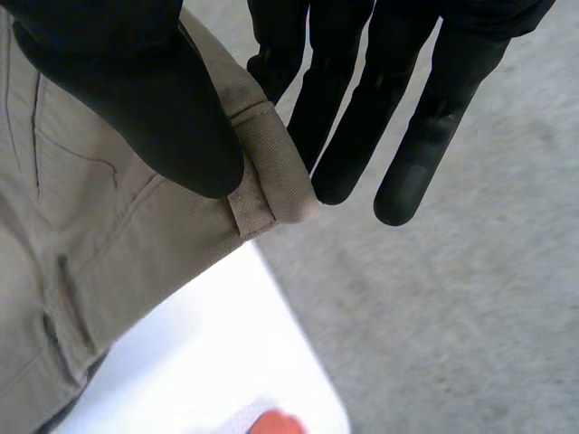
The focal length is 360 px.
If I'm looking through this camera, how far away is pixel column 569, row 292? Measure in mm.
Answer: 582
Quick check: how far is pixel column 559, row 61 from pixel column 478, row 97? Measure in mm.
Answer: 121
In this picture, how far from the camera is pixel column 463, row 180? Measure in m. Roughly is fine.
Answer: 0.63
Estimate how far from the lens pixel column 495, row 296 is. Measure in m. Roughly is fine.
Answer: 0.62
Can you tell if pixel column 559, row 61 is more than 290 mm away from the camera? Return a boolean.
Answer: True
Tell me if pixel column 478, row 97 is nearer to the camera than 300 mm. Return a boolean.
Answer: False
